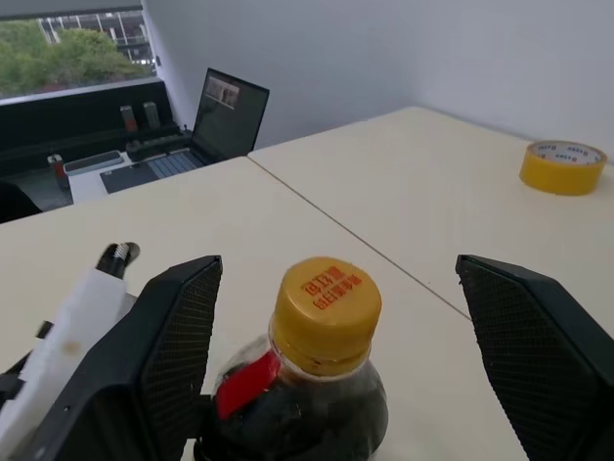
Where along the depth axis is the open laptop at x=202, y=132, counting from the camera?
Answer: About 957 mm
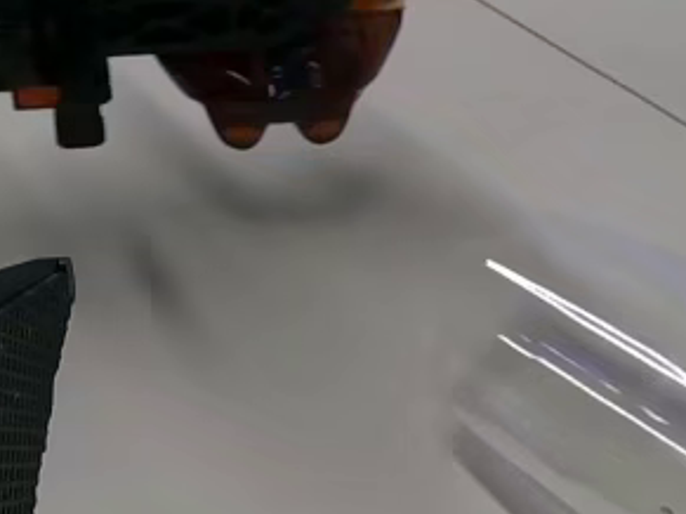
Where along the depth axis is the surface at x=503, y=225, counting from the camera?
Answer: About 322 mm
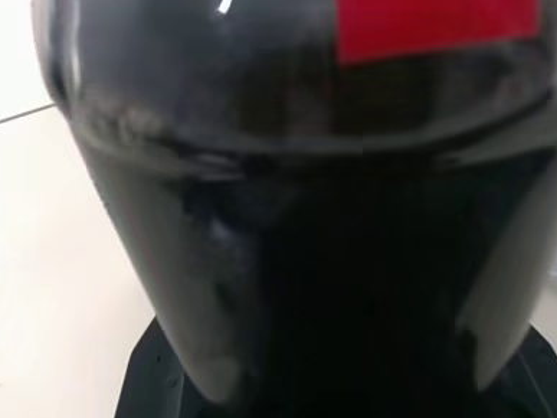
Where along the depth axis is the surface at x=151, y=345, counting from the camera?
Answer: About 72 mm
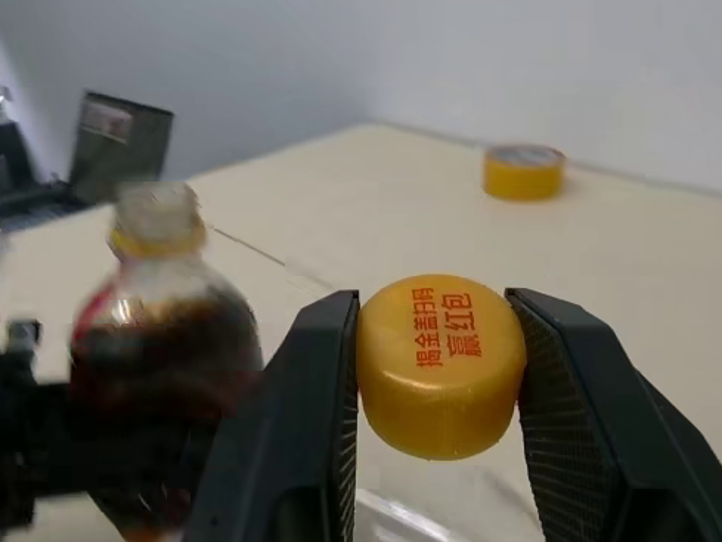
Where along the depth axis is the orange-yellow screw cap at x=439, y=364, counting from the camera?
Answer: About 85 mm
